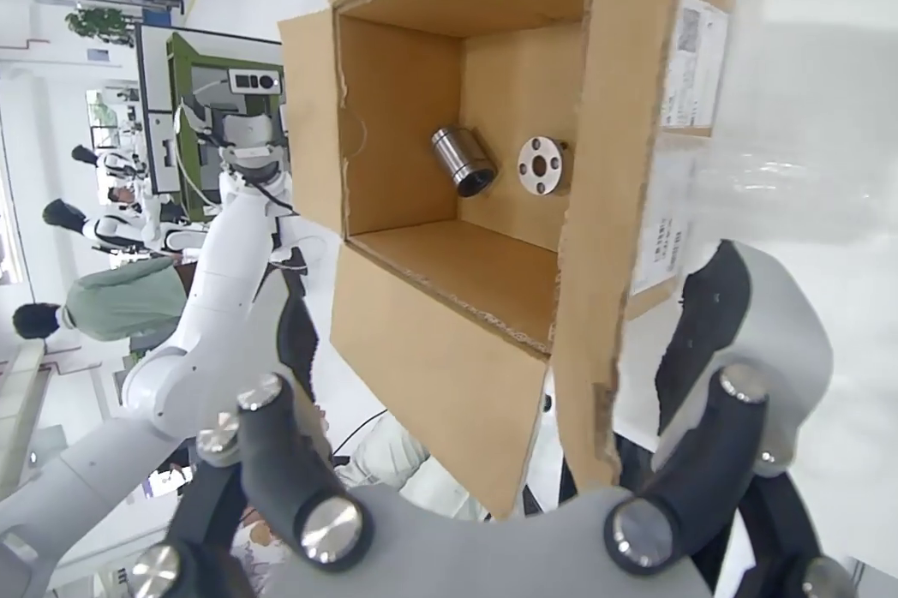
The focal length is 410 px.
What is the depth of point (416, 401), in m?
0.336
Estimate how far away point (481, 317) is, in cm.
29.2
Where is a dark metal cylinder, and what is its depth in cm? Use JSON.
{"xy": [461, 157], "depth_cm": 44.0}
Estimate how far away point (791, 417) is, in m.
0.072
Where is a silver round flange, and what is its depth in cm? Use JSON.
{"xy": [541, 164], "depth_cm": 40.4}
